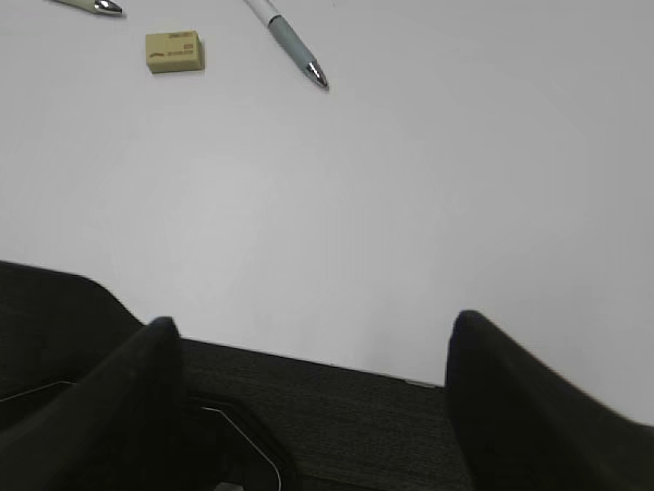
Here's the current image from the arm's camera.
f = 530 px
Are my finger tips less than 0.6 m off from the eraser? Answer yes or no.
Yes

